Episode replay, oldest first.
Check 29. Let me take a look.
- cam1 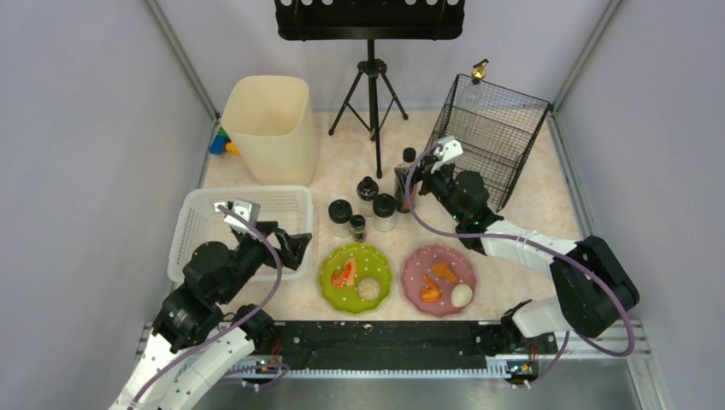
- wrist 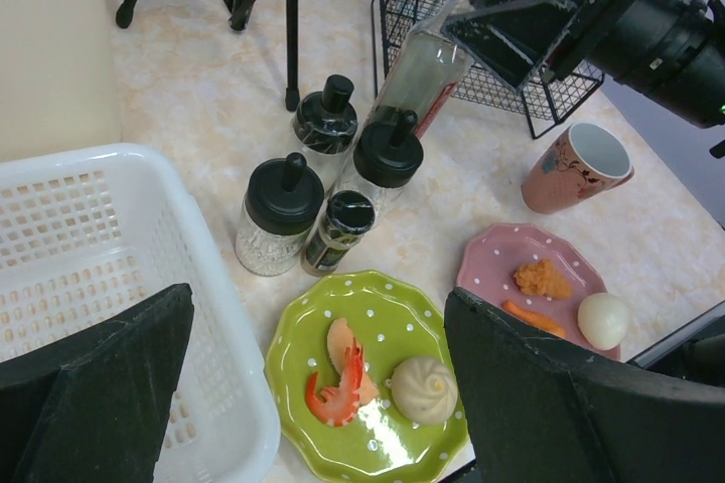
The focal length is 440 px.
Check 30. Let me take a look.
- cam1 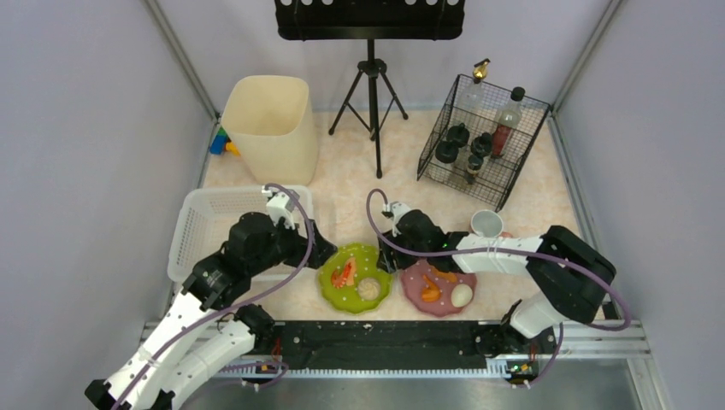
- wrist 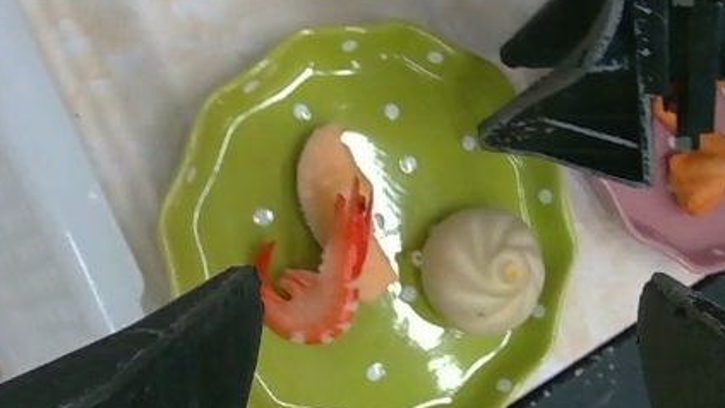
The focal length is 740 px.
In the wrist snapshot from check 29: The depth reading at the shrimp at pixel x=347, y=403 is 364 millimeters.
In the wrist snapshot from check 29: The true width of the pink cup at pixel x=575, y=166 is 79 millimeters.
